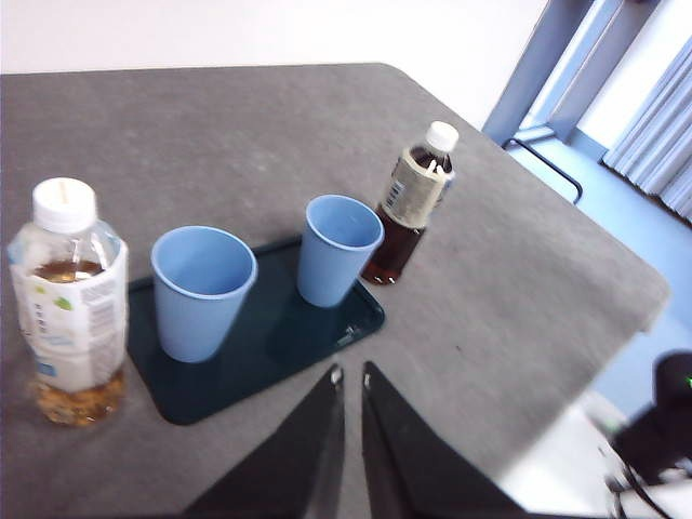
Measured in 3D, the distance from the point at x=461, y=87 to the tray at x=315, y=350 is 53 inches.
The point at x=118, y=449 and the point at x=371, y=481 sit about 14 inches from each other.
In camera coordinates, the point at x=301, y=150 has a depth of 31 inches.
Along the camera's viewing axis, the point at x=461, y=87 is 64 inches out.
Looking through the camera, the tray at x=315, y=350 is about 21 inches away.
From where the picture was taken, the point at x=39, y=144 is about 24 inches away.
